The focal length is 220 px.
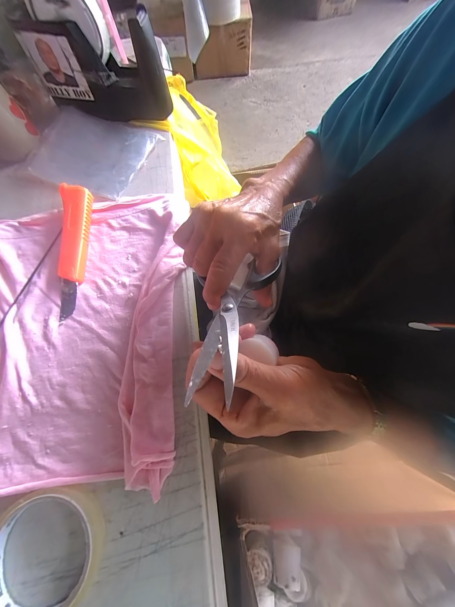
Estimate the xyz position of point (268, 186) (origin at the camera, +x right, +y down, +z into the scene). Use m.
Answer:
(0.042, -0.120, 0.230)

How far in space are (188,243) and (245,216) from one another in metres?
0.063

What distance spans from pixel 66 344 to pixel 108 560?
18.8cm

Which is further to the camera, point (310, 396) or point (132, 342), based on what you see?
point (132, 342)

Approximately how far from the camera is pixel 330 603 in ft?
1.039

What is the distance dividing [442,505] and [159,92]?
784 millimetres

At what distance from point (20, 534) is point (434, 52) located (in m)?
0.472

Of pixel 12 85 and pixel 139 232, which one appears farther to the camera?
pixel 12 85

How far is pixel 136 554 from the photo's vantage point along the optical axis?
0.591 ft

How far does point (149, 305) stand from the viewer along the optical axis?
9.15 inches

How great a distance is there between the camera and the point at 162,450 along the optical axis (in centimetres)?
19.1

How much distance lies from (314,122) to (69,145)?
5.208 feet

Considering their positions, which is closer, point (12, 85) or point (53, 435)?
point (53, 435)

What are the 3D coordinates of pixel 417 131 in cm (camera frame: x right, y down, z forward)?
(13.3, -12.1, 15.7)

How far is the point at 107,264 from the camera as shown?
268 mm

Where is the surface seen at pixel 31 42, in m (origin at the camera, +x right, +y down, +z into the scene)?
(-0.259, -0.345, 0.295)

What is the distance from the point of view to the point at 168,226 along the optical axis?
27.0 cm

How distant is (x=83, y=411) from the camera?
0.700ft

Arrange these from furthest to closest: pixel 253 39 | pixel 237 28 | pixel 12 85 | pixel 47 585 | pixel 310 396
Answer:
pixel 253 39 → pixel 237 28 → pixel 12 85 → pixel 47 585 → pixel 310 396

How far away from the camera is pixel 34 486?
7.45 inches

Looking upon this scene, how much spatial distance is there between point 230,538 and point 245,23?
7.477 ft

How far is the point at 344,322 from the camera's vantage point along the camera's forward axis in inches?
8.34

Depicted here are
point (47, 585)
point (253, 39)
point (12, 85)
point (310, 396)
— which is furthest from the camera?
point (253, 39)
